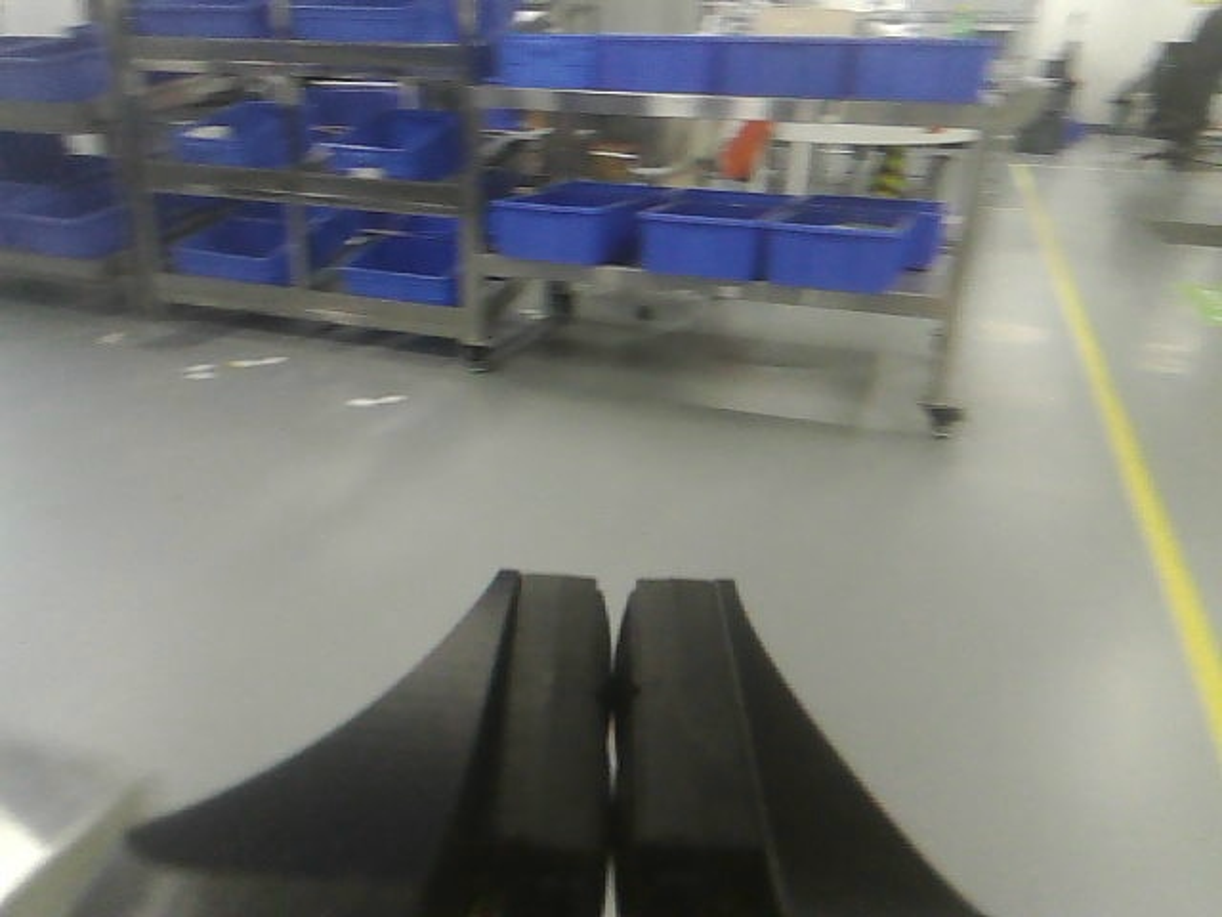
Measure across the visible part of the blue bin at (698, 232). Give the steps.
True size ≈ 33.4 cm
Opposite edges: (643, 227), (763, 238)
Size in the image = sqrt((763 - 643)^2 + (238 - 227)^2) = 121 px
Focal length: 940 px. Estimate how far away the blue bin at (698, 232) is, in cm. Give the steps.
Depth = focal length * true size / size in the image = 940 * 33.4 / 121 = 259.5 cm
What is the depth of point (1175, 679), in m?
1.618
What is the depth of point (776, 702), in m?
0.092
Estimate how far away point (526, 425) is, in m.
2.596
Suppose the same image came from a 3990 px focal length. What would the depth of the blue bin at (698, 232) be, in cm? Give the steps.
Depth = focal length * true size / size in the image = 3990 * 33.4 / 121 = 1101.4 cm
